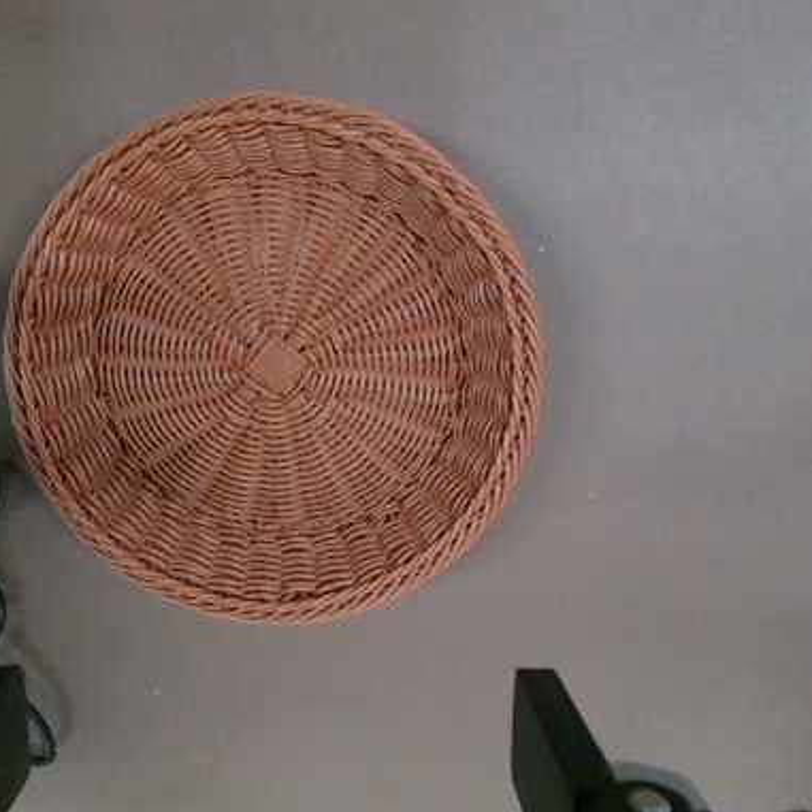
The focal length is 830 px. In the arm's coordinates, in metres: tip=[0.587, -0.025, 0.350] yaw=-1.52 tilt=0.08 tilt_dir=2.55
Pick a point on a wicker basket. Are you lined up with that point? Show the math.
Wicker basket: pixel (273, 339)
Spot straight below the gripper: (342, 373)
Error right in the image ≈ -0.040 m
Error up in the image ≈ 0.021 m
Image right, in the arm's axes = (cos(yaw), sin(yaw)) = (cos(-1.52), sin(-1.52)) = (0.051, -0.999)
Image up, in the arm's axes = (-sin(yaw), cos(yaw)) = (0.999, 0.051)
Move = error right * image right + error up * image up = -0.040 * (0.051, -0.999) + 0.021 * (0.999, 0.051) = (0.019, 0.041) m
Target = tip + move = (0.587, -0.025) + (0.019, 0.041) = (0.606, 0.016) m
Distance to move = sqrt(0.019^2 + 0.041^2) = 0.045 m
Lined up (within 0.02 m)? 0.045 >= 0.02, so no
